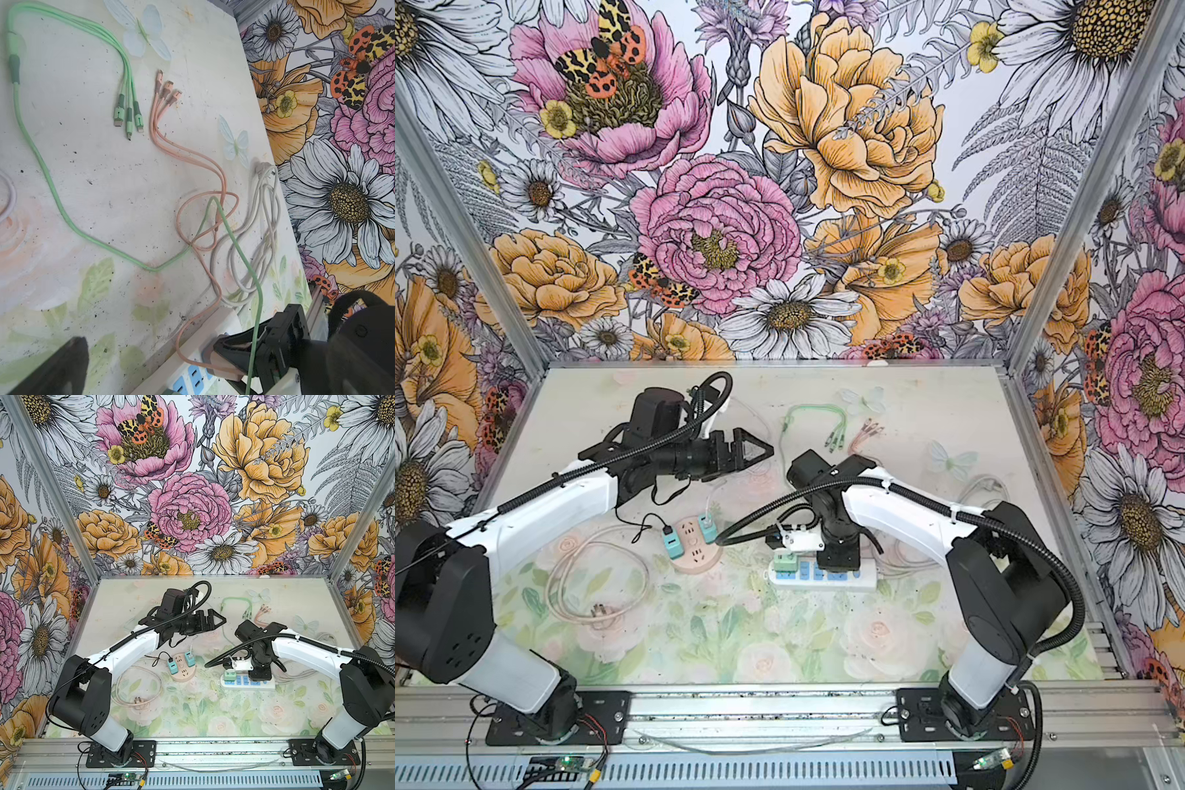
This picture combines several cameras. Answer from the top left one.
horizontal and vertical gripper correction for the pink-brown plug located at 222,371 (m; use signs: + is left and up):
(-0.014, -0.188)
